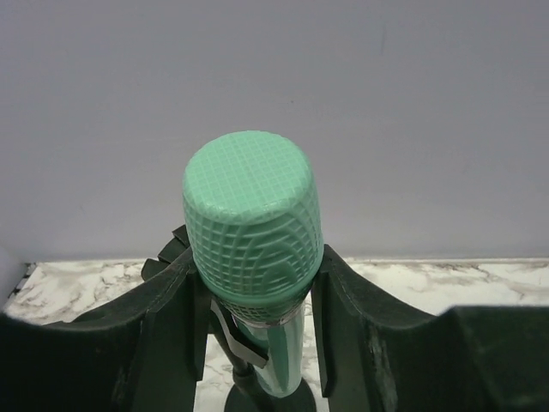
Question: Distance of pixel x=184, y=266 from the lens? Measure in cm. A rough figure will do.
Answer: 11 centimeters

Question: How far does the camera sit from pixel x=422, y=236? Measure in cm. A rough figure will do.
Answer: 49 centimeters

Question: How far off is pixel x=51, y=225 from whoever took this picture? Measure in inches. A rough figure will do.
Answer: 22 inches

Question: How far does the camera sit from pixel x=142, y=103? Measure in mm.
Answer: 381 millimeters

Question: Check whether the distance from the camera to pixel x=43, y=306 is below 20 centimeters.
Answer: no

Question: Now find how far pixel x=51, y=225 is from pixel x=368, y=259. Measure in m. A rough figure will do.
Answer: 0.52 meters

